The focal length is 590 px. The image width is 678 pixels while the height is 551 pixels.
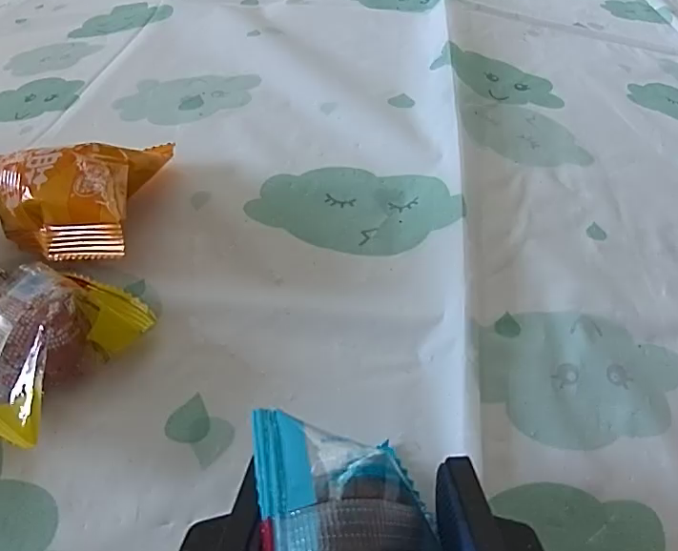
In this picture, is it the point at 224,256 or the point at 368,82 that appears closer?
the point at 224,256

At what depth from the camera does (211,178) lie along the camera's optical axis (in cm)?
20.7

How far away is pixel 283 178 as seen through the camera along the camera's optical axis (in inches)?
8.11

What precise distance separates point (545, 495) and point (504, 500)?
10 millimetres

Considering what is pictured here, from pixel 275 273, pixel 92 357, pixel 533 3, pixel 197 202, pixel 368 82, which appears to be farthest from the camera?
pixel 533 3

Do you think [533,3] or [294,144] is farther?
[533,3]

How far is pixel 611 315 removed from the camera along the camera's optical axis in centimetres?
16.1

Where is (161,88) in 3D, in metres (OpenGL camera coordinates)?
(-0.084, 0.090, -0.260)

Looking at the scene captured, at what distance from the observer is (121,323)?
0.492 ft

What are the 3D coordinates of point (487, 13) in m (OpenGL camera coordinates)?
(0.089, 0.161, -0.324)

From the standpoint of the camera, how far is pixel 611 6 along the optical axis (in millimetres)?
365

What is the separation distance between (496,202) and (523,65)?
12.2cm

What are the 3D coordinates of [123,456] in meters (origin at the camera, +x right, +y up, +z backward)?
(-0.053, -0.043, -0.132)

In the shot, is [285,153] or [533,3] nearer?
[285,153]

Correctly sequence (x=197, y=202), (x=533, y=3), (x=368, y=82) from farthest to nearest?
1. (x=533, y=3)
2. (x=368, y=82)
3. (x=197, y=202)

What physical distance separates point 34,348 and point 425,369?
0.099m

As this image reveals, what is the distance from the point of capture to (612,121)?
24.1 centimetres

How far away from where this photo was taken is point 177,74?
26.9 centimetres

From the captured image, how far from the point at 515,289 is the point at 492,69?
0.150 m

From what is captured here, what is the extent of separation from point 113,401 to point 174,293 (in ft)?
0.129

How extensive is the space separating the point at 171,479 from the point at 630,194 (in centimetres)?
18.6

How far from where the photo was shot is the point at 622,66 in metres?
0.286

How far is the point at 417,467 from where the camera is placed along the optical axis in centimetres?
13.0
